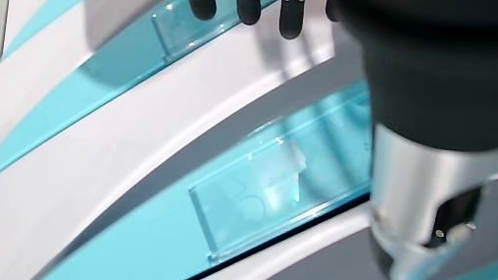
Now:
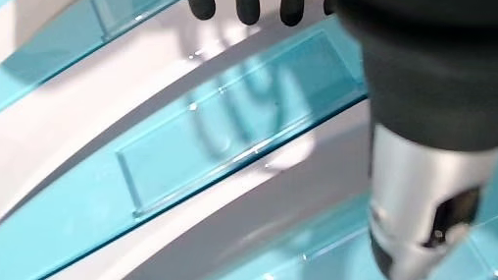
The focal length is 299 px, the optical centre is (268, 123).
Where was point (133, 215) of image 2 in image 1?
[209, 259]
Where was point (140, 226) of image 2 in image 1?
[216, 269]
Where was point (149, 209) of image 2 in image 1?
[225, 252]
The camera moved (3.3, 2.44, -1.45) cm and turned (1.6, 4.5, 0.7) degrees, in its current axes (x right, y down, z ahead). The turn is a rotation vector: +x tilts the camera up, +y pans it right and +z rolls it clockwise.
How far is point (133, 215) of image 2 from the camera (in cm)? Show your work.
In image 1: (209, 259)
Lens distortion: small
Without the rotation = (209, 259) rotated by (-1.6, -4.5, -0.7) degrees = (185, 273)
Shift in y = 273 - 215 = 58 px
Pixels from centre = 273 - 123 = 150 px
Depth = (focal length * move down - pixels from centre * move ahead) / shift = (299 * 2.44 - 150 * (-1.45)) / 58 = (729.56 - (-217.5)) / 58 = 947.06 / 58 = 16.3 cm
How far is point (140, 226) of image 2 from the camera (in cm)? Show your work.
In image 1: (216, 269)
Lens distortion: small
Without the rotation = (216, 269) rotated by (-1.6, -4.5, -0.7) degrees = (192, 283)
Shift in y = 283 - 226 = 57 px
Pixels from centre = 283 - 123 = 160 px
Depth = (focal length * move down - pixels from centre * move ahead) / shift = (299 * 2.44 - 160 * (-1.45)) / 57 = (729.56 - (-232)) / 57 = 961.56 / 57 = 16.9 cm
